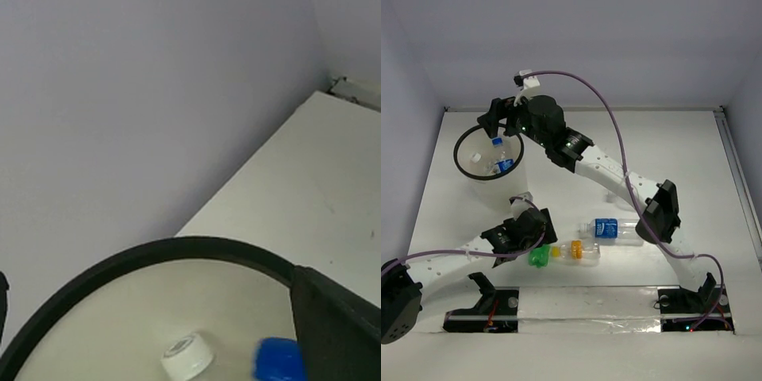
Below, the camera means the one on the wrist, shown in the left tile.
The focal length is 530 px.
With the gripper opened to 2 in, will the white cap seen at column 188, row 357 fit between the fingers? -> Yep
